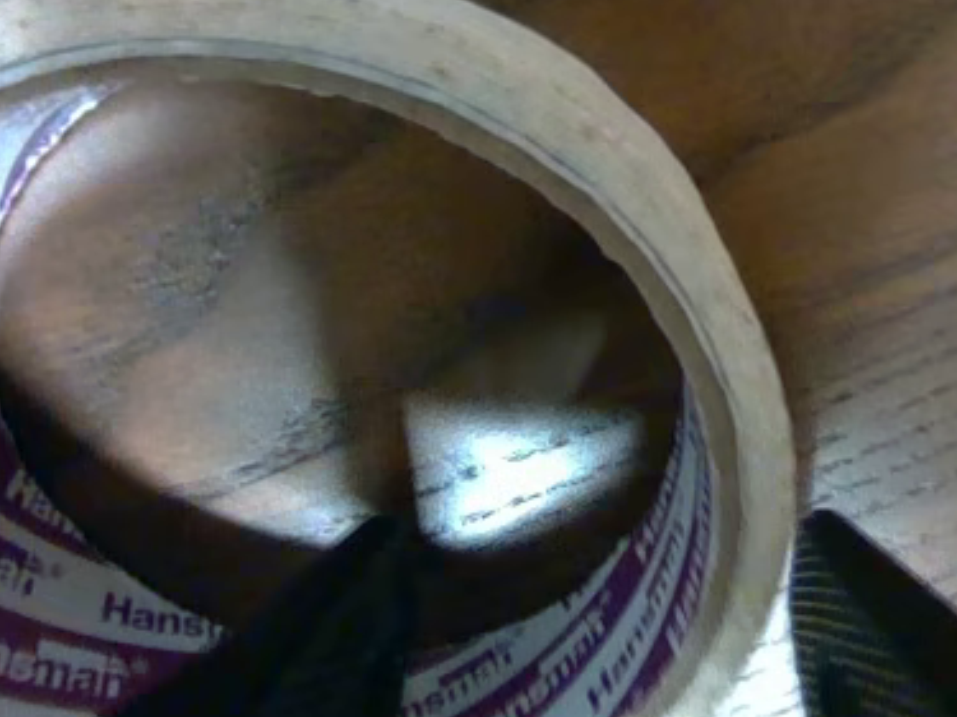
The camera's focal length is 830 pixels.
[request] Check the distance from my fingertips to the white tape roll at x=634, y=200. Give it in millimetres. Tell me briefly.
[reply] 50 mm away.
